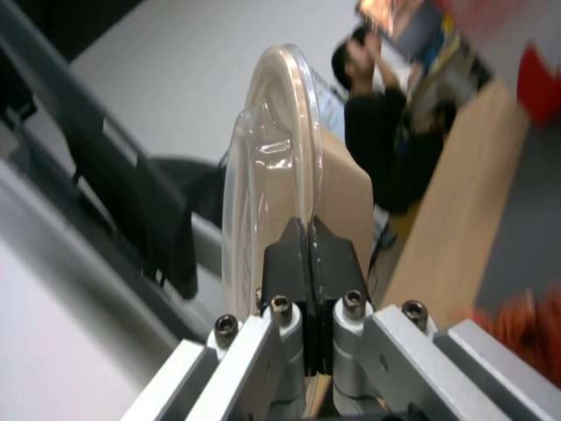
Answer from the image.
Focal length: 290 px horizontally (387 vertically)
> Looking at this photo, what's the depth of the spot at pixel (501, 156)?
Approximately 14.4 inches.
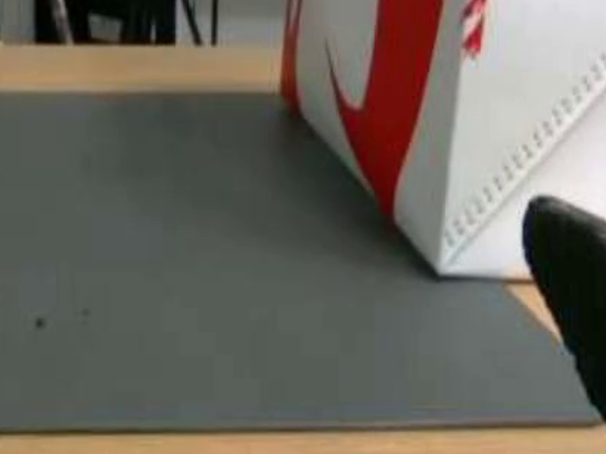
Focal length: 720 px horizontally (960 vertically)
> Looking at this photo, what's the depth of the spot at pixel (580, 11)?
Approximately 11.4 inches.
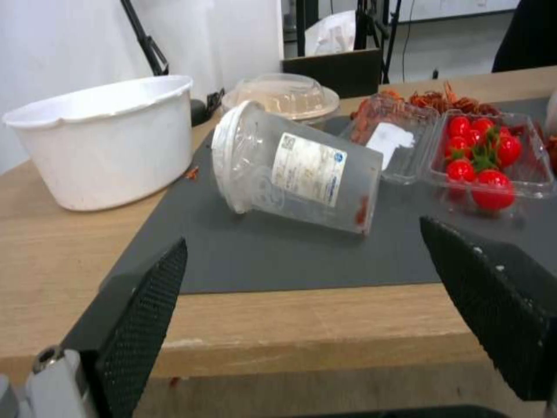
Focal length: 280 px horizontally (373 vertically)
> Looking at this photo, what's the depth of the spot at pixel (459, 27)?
Approximately 101.4 inches.
